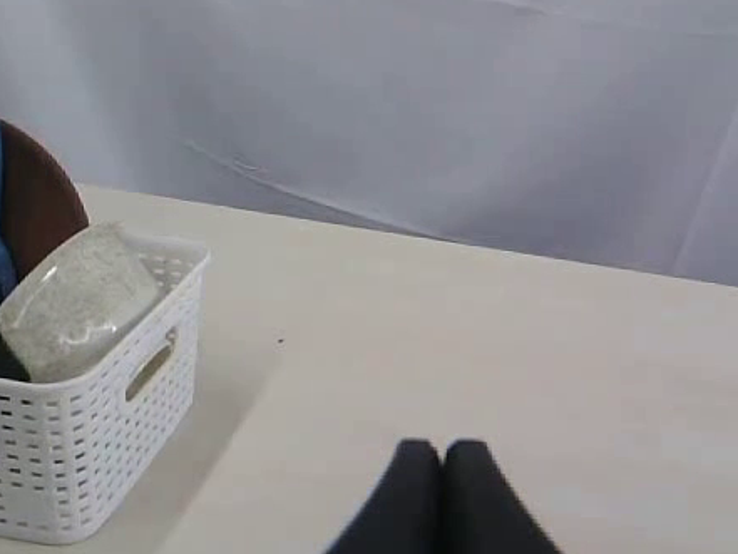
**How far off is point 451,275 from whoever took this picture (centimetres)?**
61.5

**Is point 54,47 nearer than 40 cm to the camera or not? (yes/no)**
No

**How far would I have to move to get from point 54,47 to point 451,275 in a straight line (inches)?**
21.7

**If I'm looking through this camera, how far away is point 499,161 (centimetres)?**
85.5

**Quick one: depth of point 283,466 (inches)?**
17.0

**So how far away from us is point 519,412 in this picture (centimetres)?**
47.6

